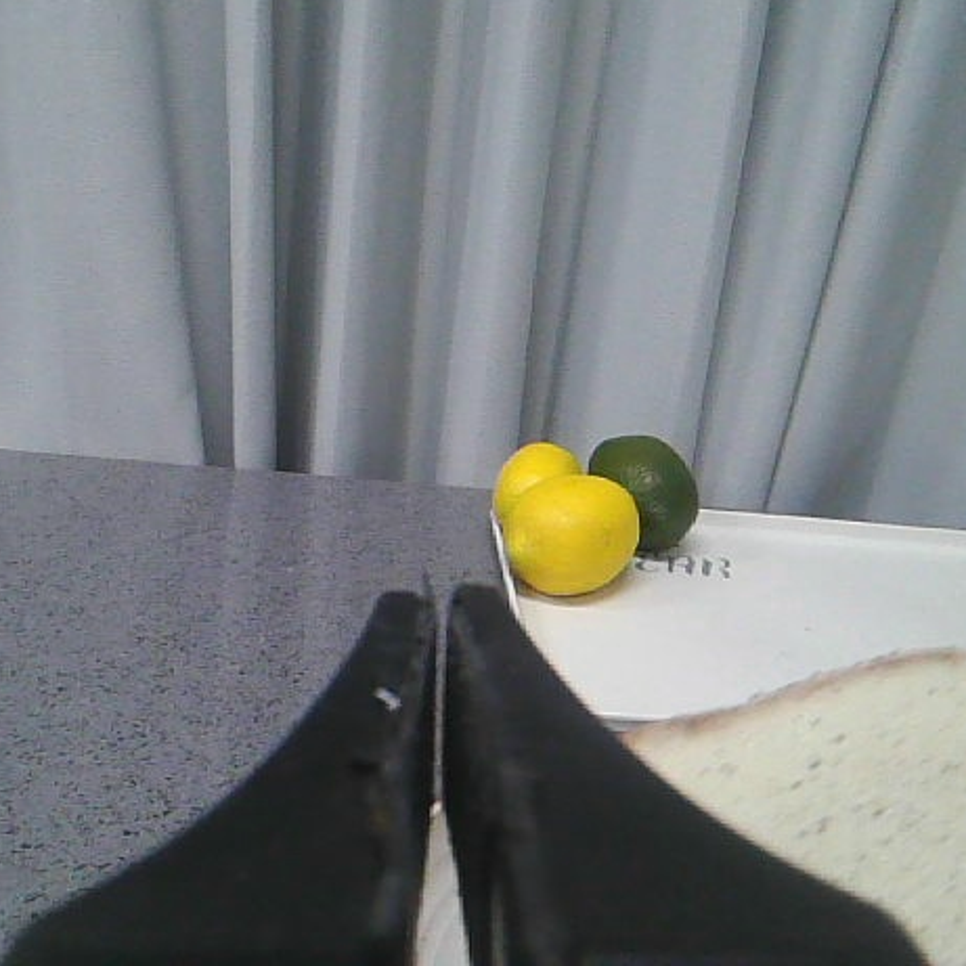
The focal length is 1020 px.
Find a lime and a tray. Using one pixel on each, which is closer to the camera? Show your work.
Lime: at (646, 485), depth ~ 60.9 cm
Tray: at (814, 631), depth ~ 54.7 cm
Depths: 54.7 < 60.9
Closer: tray
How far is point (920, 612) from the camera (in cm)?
58.2
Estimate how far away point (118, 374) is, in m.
0.71
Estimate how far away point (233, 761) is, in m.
0.40
